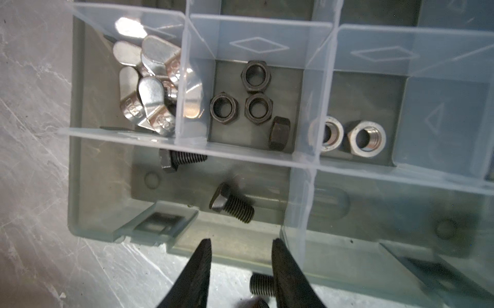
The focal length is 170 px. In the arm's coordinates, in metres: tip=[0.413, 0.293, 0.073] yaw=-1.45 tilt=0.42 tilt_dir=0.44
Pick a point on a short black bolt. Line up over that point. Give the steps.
Short black bolt: pixel (225, 201)
Spot straight below the gripper: (247, 212)
Gap right in the image ~ -0.016 m
Gap up in the image ~ 0.011 m
Image right, in the arm's axes = (cos(yaw), sin(yaw)) = (cos(-1.45), sin(-1.45)) = (0.121, -0.993)
Image up, in the arm's axes = (-sin(yaw), cos(yaw)) = (0.993, 0.121)
Move = gap right * image right + gap up * image up = -0.016 * (0.121, -0.993) + 0.011 * (0.993, 0.121) = (0.009, 0.017) m
Goal = tip + move = (0.413, 0.293) + (0.009, 0.017) = (0.422, 0.310) m
Distance to move = sqrt(0.009**2 + 0.017**2) = 0.019 m
Lined up before moving (within 0.02 m)? 0.019 < 0.02, so yes
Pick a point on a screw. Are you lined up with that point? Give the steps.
Screw: pixel (261, 286)
Spot straight below the gripper: (247, 212)
Gap right in the image ~ 0.011 m
Gap up in the image ~ -0.058 m
Image right, in the arm's axes = (cos(yaw), sin(yaw)) = (cos(-1.45), sin(-1.45)) = (0.121, -0.993)
Image up, in the arm's axes = (-sin(yaw), cos(yaw)) = (0.993, 0.121)
Move = gap right * image right + gap up * image up = 0.011 * (0.121, -0.993) + (-0.058) * (0.993, 0.121) = (-0.056, -0.018) m
Goal = tip + move = (0.413, 0.293) + (-0.056, -0.018) = (0.357, 0.275) m
Distance to move = sqrt((-0.056)**2 + (-0.018)**2) = 0.059 m
Lined up (within 0.02 m)? 0.059 >= 0.02, so no
